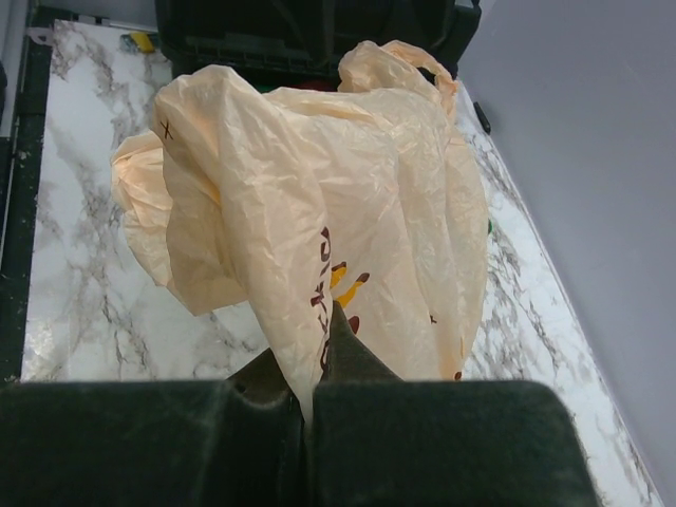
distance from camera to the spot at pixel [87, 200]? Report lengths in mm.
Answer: about 464 mm
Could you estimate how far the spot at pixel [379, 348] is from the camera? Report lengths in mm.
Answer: about 157 mm
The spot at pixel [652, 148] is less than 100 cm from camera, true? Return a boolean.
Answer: true
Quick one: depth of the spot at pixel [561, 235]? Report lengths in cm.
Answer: about 67.4 cm
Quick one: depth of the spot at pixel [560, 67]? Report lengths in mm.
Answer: about 659 mm
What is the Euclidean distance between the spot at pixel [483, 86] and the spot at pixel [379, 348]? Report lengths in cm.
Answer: about 80.0 cm
